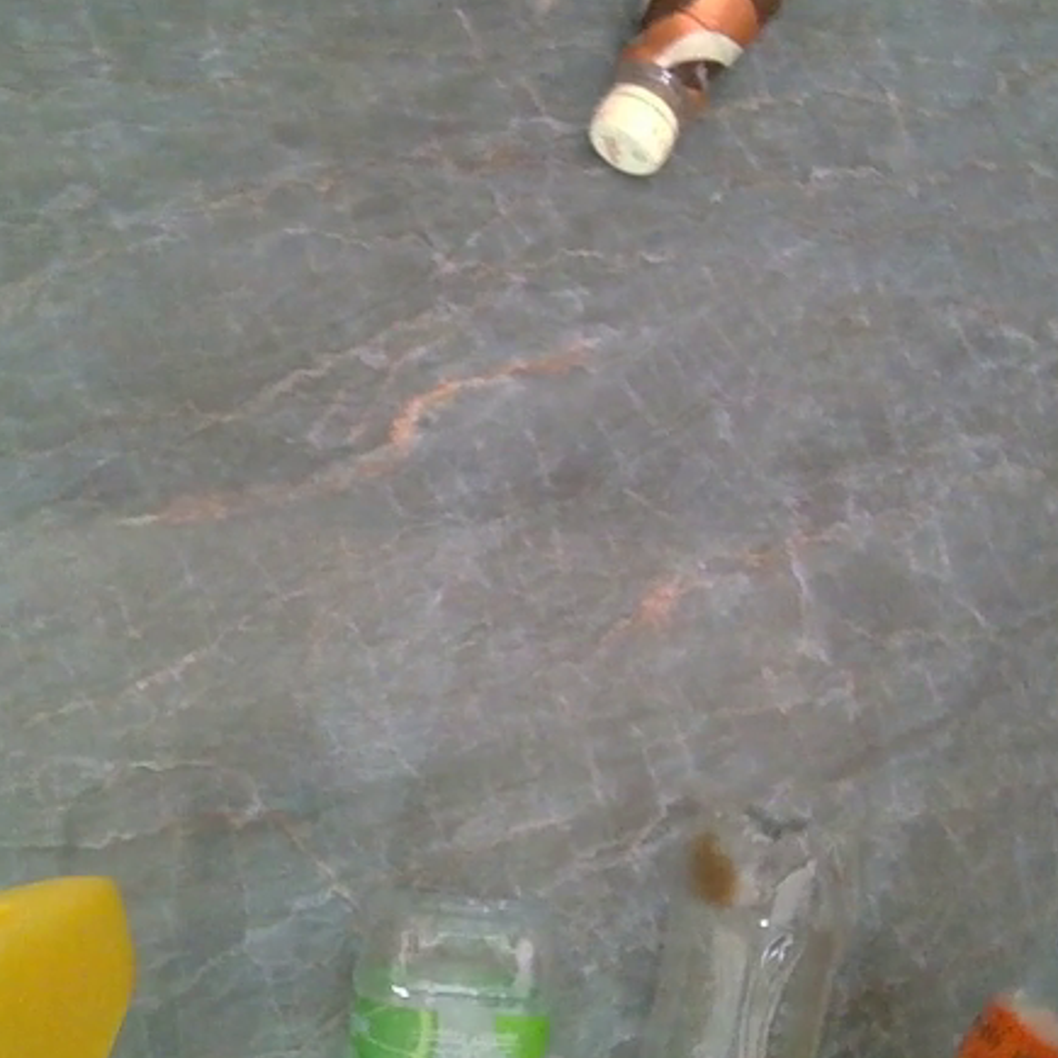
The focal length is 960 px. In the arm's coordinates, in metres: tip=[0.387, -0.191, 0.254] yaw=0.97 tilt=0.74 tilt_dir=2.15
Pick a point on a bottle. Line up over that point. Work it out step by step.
Bottle: pixel (451, 1025)
Where the gripper would land: (365, 808)
Offset right in the image ≈ 0.019 m
Offset up in the image ≈ -0.054 m
Image right, in the arm's axes = (cos(yaw), sin(yaw)) = (cos(0.97), sin(0.97)) = (0.565, 0.825)
Image up, in the arm's axes = (-sin(yaw), cos(yaw)) = (-0.825, 0.565)
Move = offset right × image right + offset up × image up = 0.019 × (0.565, 0.825) + (-0.054) × (-0.825, 0.565) = (0.055, -0.015) m
New position = tip + move = (0.387, -0.191) + (0.055, -0.015) = (0.442, -0.206) m
Distance to move = √(0.055² + (-0.015)²) = 0.057 m
Already lined up (within 0.02 m)? 0.057 ≥ 0.02, so no
